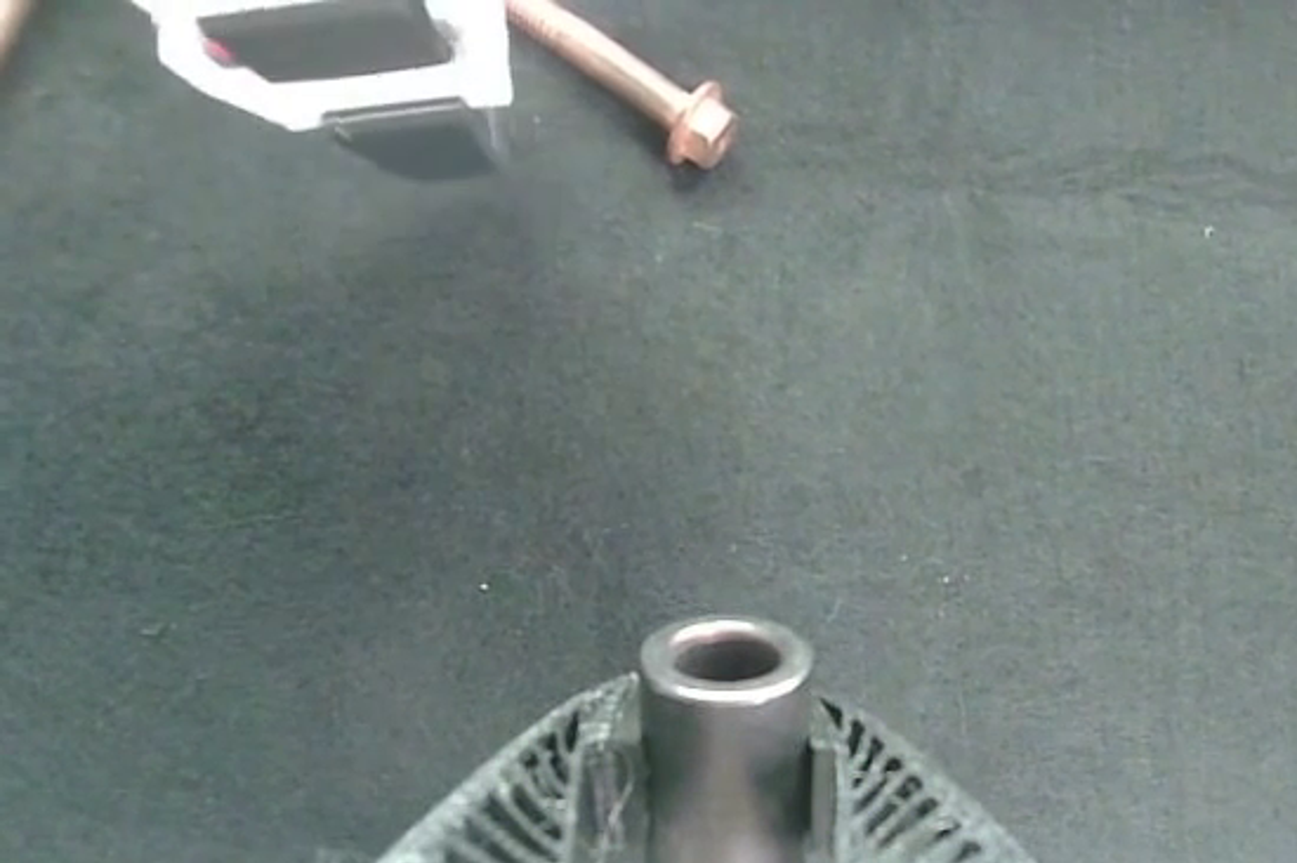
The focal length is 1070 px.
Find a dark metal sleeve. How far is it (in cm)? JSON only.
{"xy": [725, 791], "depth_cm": 12.1}
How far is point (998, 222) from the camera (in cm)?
26.9
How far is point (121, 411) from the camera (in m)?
0.23
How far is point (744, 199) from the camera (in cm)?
26.1
